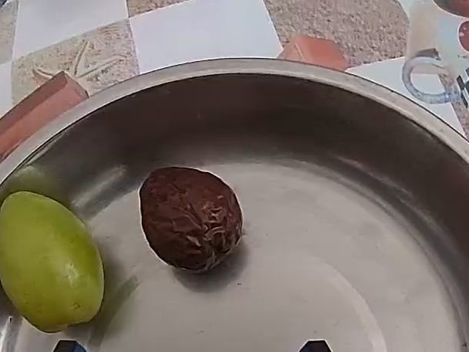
In the camera's image, would moving the dark fruit at x=188, y=210 straight to the right head it toward the green pear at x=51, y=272?
=> No.
If a box is put right beside the green pear on its left-hand side in the picture, is it horizontally closer to the dark fruit at x=188, y=210 than the green pear is?
=> No.
Picture a shutter sliding down over the image from the top. Which gets covered first: the green pear or the dark fruit at x=188, y=210?
=> The dark fruit.
